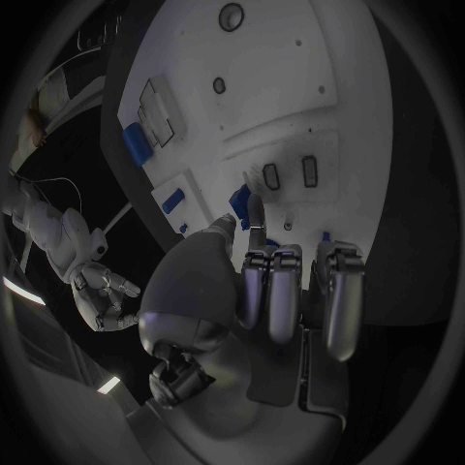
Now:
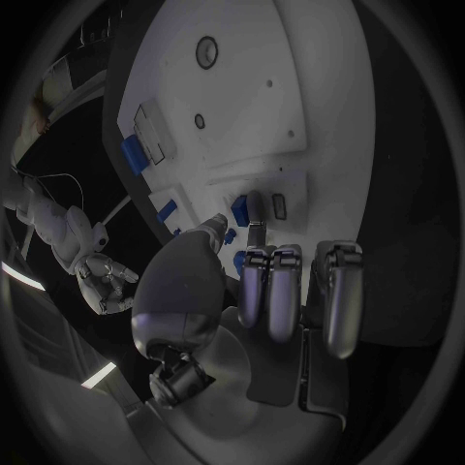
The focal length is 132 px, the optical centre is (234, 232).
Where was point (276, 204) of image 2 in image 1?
[306, 169]
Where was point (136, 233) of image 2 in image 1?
[136, 243]
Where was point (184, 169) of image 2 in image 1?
[195, 149]
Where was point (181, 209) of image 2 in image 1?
[190, 198]
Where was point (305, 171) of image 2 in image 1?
[336, 130]
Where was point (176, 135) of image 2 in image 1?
[188, 110]
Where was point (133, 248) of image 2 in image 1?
[134, 258]
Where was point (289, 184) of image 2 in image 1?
[321, 144]
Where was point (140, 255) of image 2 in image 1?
[142, 265]
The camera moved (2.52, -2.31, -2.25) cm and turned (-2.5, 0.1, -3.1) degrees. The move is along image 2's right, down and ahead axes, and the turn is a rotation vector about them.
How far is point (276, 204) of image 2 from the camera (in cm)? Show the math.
Match in image 1: (306, 169)
Lens distortion: too large to triangulate
Depth ≈ 12.0 cm
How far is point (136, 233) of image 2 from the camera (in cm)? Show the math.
Match in image 1: (136, 243)
Lens distortion: too large to triangulate
Depth ≈ 111.6 cm
